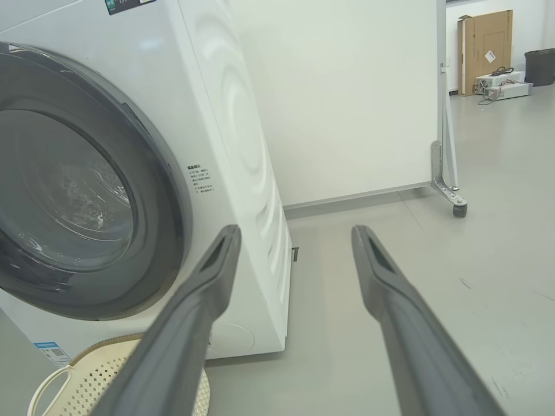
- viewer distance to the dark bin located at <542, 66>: 2.5 m.
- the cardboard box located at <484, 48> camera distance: 2.8 m.
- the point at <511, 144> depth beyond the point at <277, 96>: 0.4 m.
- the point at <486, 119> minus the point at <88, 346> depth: 1.3 m.
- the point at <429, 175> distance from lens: 1.1 m.
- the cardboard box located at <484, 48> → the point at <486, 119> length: 1.5 m.
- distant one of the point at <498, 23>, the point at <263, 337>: The point at <498, 23>.
